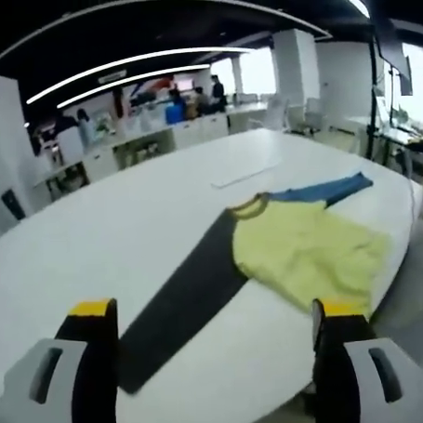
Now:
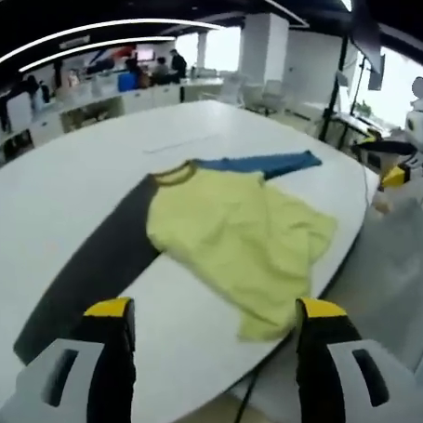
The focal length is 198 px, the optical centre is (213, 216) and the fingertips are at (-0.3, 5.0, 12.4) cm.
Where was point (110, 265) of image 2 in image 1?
[204, 292]
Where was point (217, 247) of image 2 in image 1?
[295, 271]
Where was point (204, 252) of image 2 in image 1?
[286, 276]
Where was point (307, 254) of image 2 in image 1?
[367, 271]
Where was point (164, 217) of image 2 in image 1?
[247, 247]
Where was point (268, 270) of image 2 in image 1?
[337, 287]
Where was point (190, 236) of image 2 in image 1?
[273, 263]
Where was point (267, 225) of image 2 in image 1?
[333, 248]
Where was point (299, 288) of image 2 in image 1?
[362, 301]
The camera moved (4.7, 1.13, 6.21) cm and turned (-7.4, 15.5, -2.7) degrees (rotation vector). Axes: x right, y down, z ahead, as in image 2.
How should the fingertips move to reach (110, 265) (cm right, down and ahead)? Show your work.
Same point in image 1: (204, 292)
Lens distortion: too large to triangulate
Depth ~ 27.5 cm
Right of the camera ~ -16.2 cm
Down from the camera ~ 7.7 cm
From the fingertips = (right, down, depth) - fingertips = (-16.2, 7.7, 27.5) - (-0.3, 5.0, 12.4) = (-15.9, 2.7, 15.1) cm
Between the fingers? no
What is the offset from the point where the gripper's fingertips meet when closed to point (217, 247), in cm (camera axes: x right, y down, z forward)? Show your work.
Same point in image 1: (295, 271)
Lens distortion: too large to triangulate
Depth ~ 31.3 cm
Right of the camera = (x - centre x) * depth / focal length = (217 - 213) * 31.3 / 198 = 0.6 cm
Down from the camera = (y - centre y) * depth / focal length = (247 - 216) * 31.3 / 198 = 4.9 cm
From the fingertips = (right, down, depth) - fingertips = (0.6, 4.9, 31.3) - (-0.3, 5.0, 12.4) = (0.9, -0.1, 18.9) cm
Between the fingers? no
